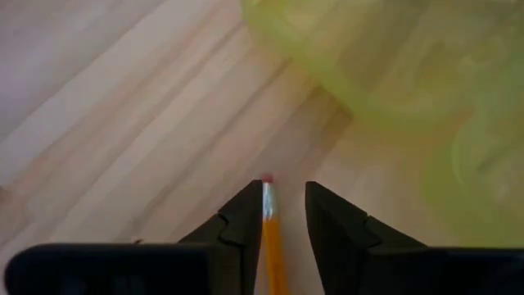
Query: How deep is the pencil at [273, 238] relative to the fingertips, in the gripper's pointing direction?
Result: 6mm
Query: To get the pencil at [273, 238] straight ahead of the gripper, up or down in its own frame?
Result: down
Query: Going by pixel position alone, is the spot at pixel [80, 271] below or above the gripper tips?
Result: below
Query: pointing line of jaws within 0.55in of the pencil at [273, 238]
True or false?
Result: false
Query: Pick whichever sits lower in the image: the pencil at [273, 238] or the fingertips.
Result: the pencil at [273, 238]
